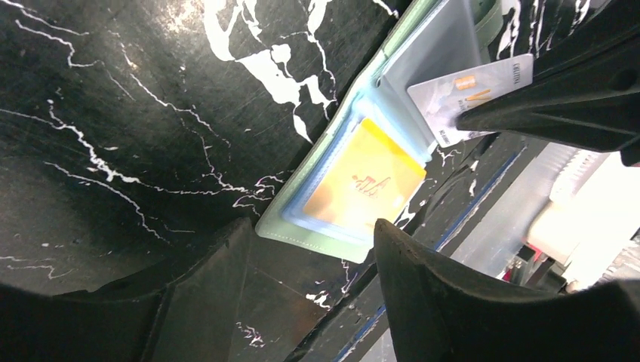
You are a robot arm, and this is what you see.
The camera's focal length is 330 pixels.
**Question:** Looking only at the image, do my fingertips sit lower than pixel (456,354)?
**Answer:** no

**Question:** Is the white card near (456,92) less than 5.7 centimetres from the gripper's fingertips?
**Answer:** no

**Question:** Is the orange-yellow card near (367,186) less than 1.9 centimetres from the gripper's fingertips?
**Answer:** no

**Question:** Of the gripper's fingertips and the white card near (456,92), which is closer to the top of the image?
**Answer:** the white card near (456,92)

